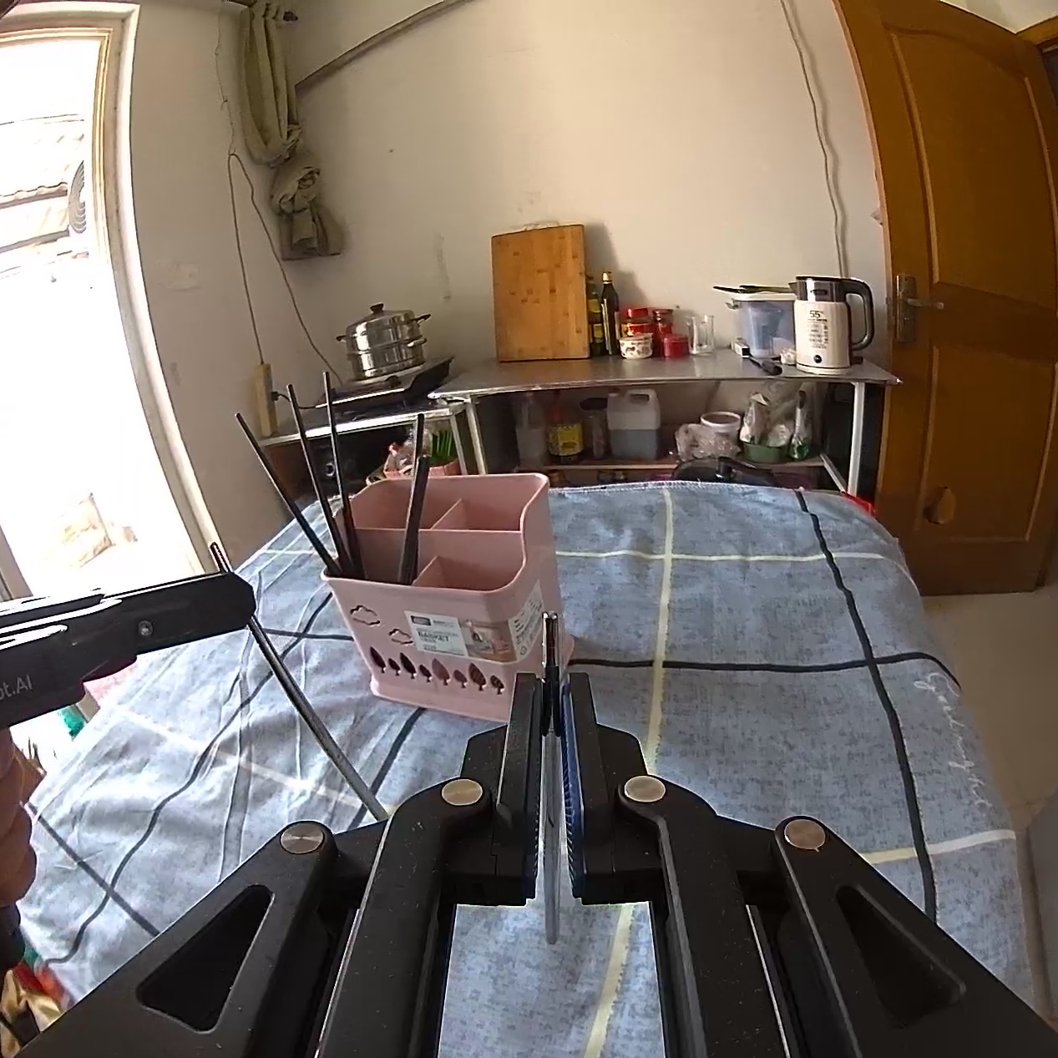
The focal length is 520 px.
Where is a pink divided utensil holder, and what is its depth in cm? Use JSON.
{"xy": [448, 639], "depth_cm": 31.5}
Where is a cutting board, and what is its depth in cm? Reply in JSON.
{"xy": [537, 265], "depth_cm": 140.5}
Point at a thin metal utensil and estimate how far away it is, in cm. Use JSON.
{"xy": [332, 567], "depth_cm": 33.5}
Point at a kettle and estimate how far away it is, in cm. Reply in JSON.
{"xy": [824, 318], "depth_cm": 95.5}
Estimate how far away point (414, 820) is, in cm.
7.0
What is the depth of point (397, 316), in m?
1.348
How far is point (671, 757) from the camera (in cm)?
28.4
